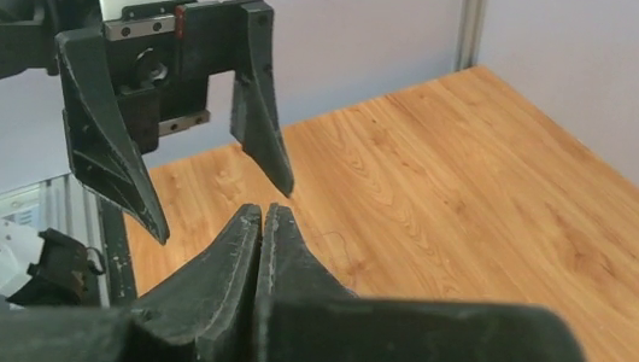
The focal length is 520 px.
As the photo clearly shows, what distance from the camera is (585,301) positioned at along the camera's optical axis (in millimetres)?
648

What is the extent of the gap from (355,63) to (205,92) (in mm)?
614

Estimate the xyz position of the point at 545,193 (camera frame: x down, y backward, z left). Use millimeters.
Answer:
(17, -772, -324)

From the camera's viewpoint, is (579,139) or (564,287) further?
(579,139)

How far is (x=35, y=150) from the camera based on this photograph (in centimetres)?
80.4

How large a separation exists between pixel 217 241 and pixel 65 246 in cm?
53.9

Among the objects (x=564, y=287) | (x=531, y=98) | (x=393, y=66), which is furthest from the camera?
(x=393, y=66)

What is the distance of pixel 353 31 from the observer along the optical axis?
2.930 ft

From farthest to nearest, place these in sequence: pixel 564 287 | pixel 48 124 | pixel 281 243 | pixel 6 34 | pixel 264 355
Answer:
pixel 48 124
pixel 564 287
pixel 6 34
pixel 281 243
pixel 264 355

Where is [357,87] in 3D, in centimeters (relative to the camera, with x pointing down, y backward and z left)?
(-17.6, -97.5, -7.0)

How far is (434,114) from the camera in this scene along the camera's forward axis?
3.003 ft

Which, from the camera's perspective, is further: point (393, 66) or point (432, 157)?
point (393, 66)

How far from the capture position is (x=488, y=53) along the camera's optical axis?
0.98 m

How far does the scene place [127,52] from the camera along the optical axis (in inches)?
11.72

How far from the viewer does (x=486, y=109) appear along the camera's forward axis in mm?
913

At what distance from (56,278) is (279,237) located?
1.691ft

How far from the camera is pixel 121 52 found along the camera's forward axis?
29.4 centimetres

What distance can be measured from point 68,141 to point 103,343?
29.7cm

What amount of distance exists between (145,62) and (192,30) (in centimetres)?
3.5

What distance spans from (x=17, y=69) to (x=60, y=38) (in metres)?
0.13

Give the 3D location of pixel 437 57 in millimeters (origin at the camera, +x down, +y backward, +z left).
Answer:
(-239, -1007, -225)

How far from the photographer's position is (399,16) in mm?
910

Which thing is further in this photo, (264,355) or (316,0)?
(316,0)
